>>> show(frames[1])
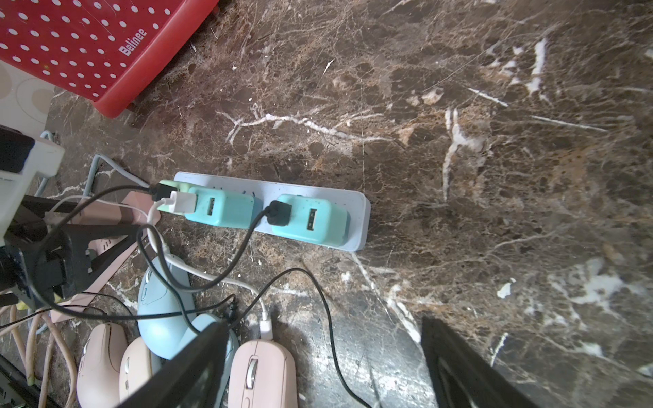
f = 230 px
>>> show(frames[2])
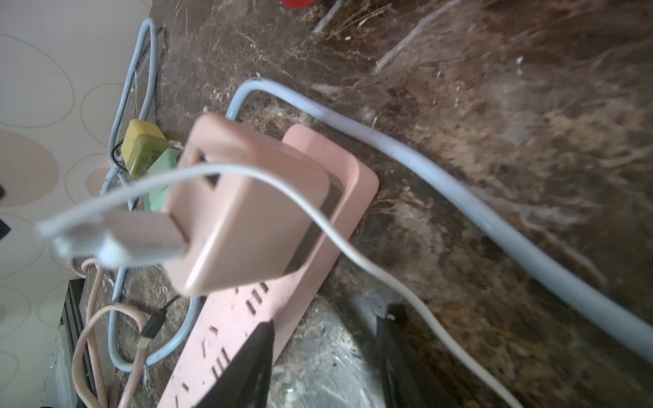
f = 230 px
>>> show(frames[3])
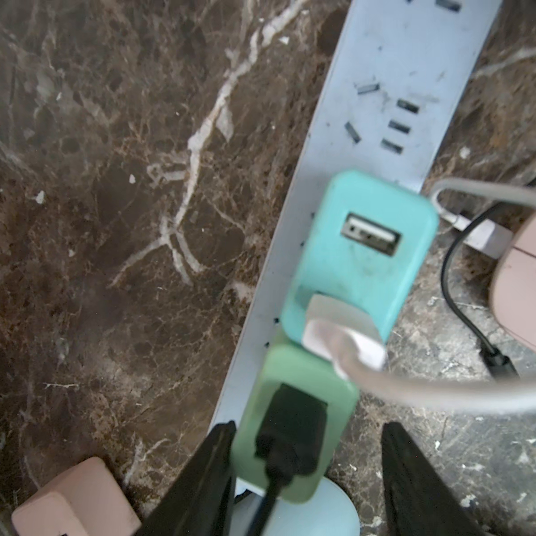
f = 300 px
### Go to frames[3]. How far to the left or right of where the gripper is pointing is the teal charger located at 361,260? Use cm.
Right 1.2cm.

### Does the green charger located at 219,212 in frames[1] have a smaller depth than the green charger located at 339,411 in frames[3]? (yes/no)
No.

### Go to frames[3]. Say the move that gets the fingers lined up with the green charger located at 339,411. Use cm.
Right 0.7cm and up 2.7cm.

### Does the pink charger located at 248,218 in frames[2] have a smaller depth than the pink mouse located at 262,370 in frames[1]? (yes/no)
Yes.

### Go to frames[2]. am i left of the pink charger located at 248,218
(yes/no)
No.

